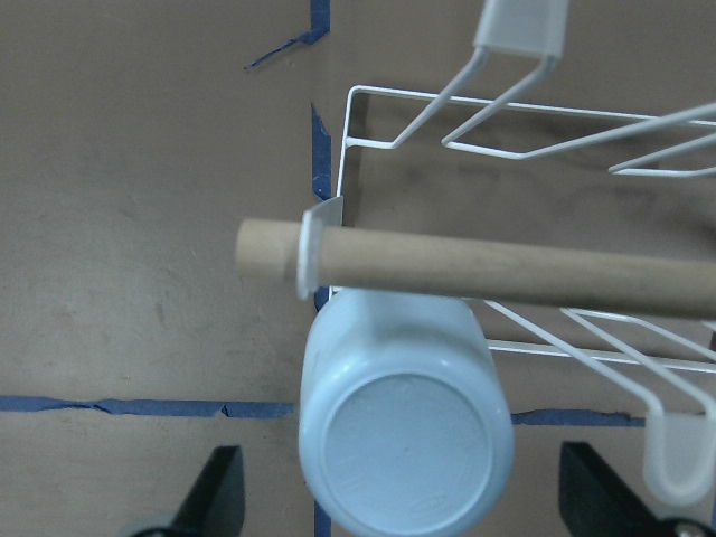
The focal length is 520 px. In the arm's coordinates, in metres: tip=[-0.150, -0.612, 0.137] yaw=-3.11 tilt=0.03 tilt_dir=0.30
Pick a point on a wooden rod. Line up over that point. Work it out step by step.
Wooden rod: at (359, 257)
Spot straight below the gripper: (399, 459)
Offset right in the image ≈ -0.010 m
Offset up in the image ≈ 0.066 m
Image right, in the arm's axes = (cos(yaw), sin(yaw)) = (cos(-3.11), sin(-3.11)) = (-1.000, -0.032)
Image up, in the arm's axes = (-sin(yaw), cos(yaw)) = (0.032, -1.000)
Move = offset right × image right + offset up × image up = -0.010 × (-1.000, -0.032) + 0.066 × (0.032, -1.000) = (0.012, -0.066) m
New position = tip + move = (-0.150, -0.612) + (0.012, -0.066) = (-0.138, -0.678) m
Distance to move = √(0.012² + (-0.066)²) = 0.067 m
Lined up already (within 0.02 m)? 0.067 ≥ 0.02, so no
